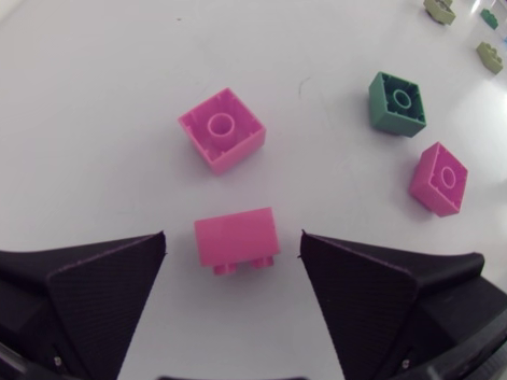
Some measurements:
Q: Would you mind estimating how wide the end brick @ [237, 239] is (cm)?
A: approximately 1.9cm
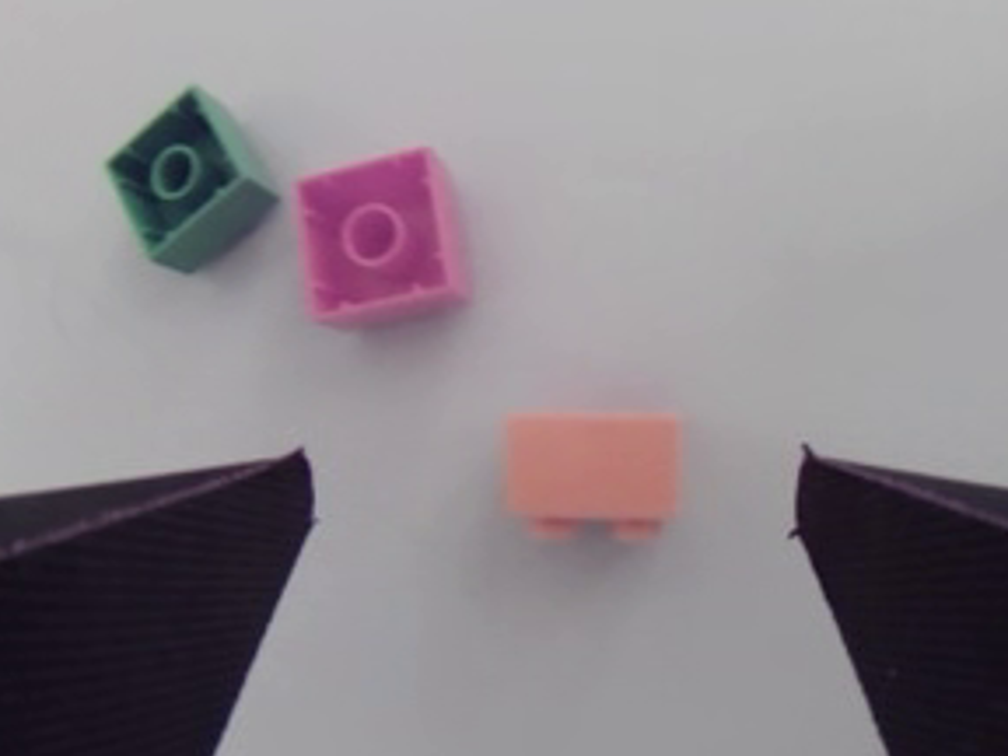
Q: Would you mind estimating how wide the orange brick @ [596, 470] is (cm)?
A: approximately 2.0cm
